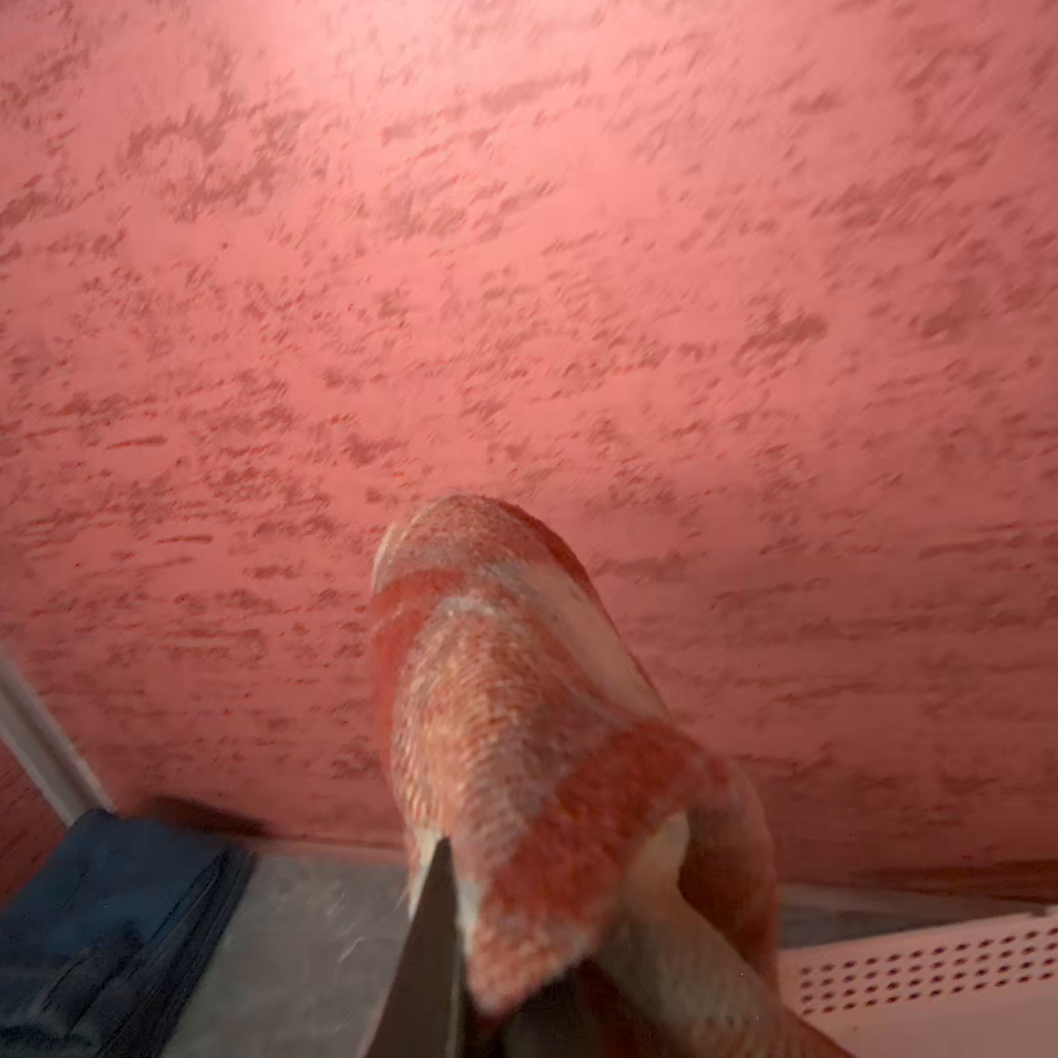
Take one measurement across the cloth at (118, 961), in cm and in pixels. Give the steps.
Real size: about 19.4 cm
Edges: (7, 906), (188, 996)
Size in the image = sqrt((188 - 7)^2 + (996 - 906)^2) = 202 px
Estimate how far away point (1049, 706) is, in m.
0.42
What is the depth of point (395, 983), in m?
0.07
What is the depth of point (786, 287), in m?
0.34
